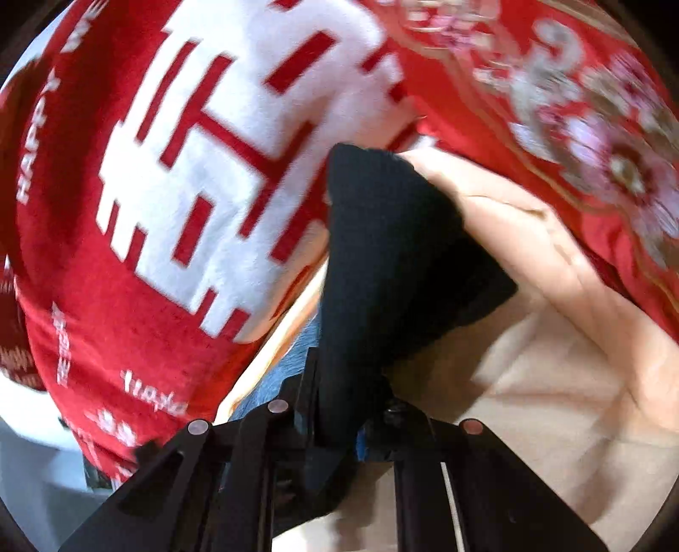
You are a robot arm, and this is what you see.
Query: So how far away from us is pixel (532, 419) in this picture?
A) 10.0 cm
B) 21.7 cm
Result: A)
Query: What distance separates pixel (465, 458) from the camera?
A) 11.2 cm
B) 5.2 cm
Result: B)
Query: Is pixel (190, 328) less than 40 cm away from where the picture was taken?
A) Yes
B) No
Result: A)
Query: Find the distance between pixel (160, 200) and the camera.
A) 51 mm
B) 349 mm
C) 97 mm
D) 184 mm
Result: D)
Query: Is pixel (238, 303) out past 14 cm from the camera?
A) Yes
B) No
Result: A)
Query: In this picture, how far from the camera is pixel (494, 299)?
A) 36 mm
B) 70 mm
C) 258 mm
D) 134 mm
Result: D)
